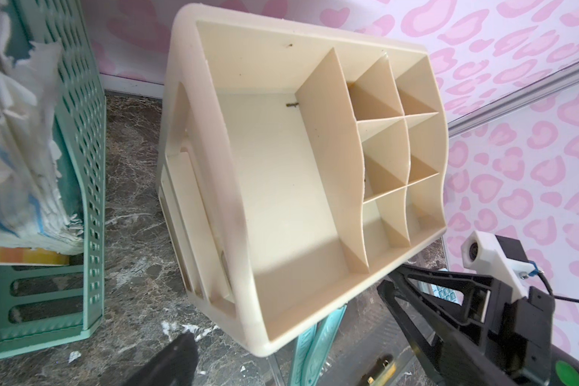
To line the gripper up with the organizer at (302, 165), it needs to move 1.2 cm to the left.
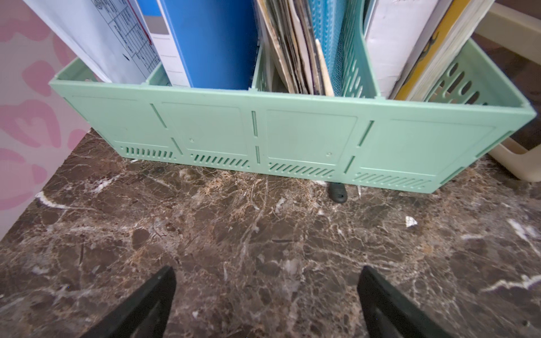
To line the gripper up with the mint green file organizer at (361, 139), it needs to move 7.1 cm to the right.
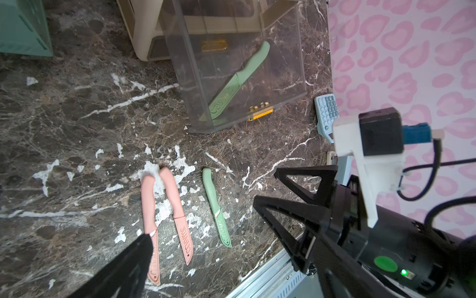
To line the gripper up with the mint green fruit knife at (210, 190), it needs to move 4.1 cm to the left.
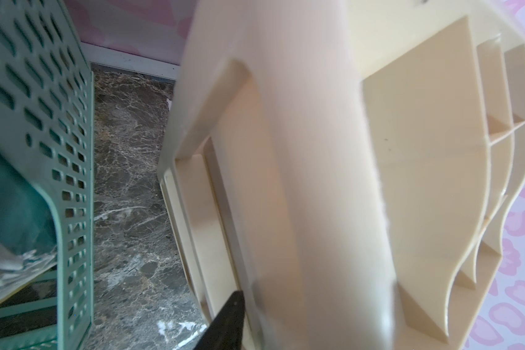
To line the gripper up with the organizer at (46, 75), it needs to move 15.3 cm to the left.
